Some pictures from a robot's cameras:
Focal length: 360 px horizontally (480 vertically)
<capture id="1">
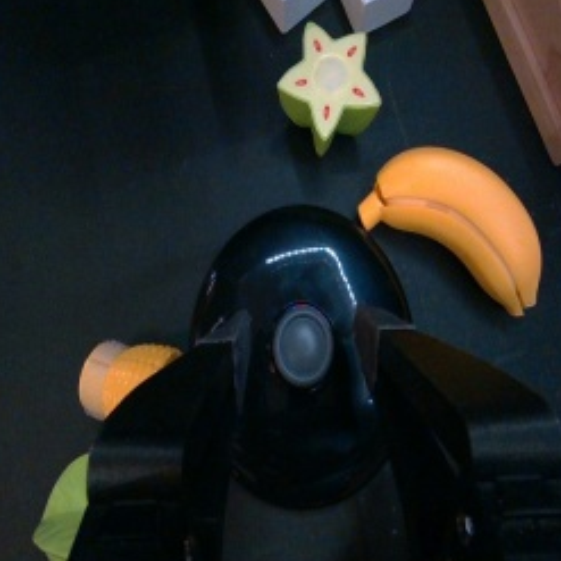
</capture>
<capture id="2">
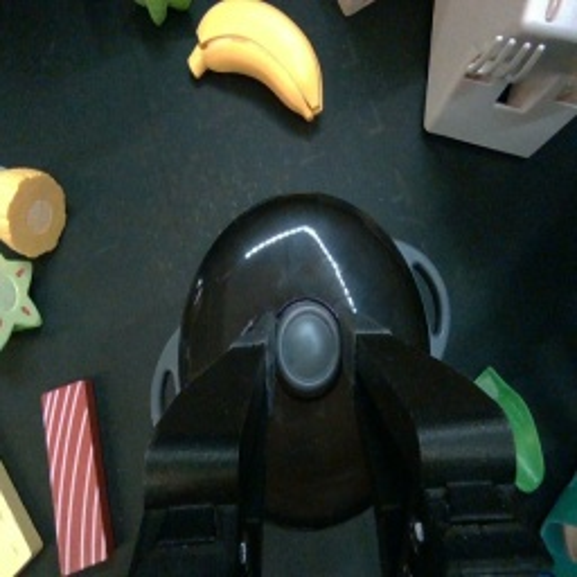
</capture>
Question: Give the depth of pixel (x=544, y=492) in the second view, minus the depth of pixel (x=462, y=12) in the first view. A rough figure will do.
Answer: -3 centimetres

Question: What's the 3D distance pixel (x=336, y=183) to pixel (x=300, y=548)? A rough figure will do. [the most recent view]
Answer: 17 centimetres

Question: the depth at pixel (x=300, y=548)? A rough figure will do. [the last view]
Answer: 19 centimetres

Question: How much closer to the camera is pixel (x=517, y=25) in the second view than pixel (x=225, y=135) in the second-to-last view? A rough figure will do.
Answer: 7 centimetres

